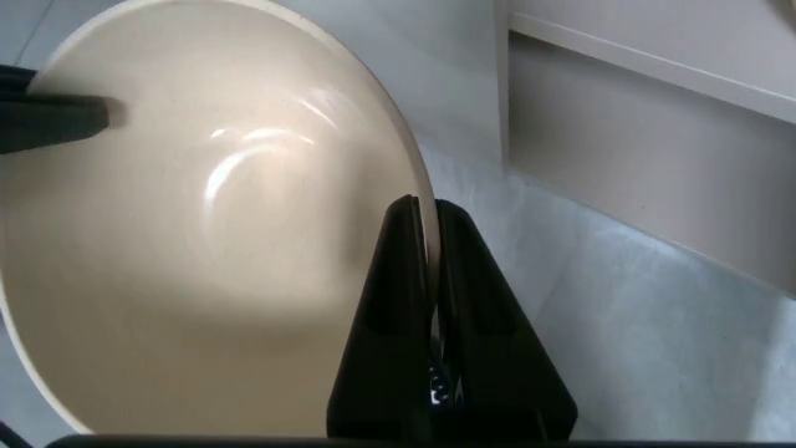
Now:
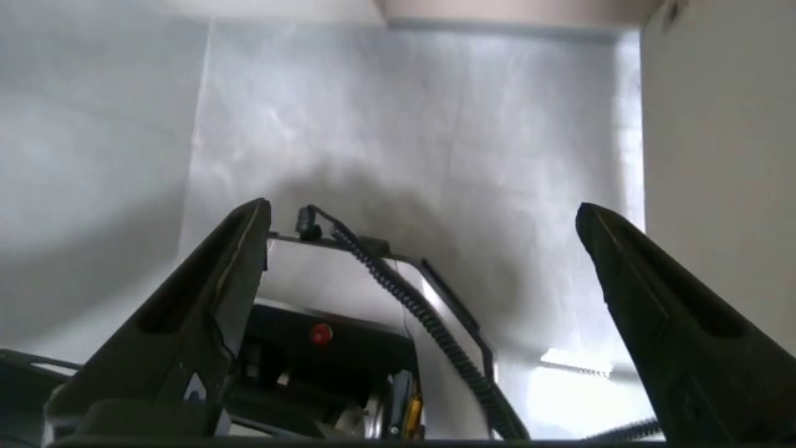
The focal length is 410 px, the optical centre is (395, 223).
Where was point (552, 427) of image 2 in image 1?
out of view
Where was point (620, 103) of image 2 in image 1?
[770, 379]
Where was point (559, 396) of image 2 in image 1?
out of view
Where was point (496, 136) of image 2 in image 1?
[589, 345]
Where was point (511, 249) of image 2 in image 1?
out of view
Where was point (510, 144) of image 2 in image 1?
[603, 363]
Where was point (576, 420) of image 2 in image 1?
out of view
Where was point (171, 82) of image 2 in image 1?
hidden
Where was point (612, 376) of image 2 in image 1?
out of view
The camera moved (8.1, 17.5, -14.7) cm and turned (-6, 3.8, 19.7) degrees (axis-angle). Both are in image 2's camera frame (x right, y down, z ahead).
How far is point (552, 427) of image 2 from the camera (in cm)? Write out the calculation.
Match in image 1: out of view, so can't triangulate
Depth ≈ 76.1 cm
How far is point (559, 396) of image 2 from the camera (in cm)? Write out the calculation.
Match in image 1: out of view, so can't triangulate
Depth ≈ 75.4 cm
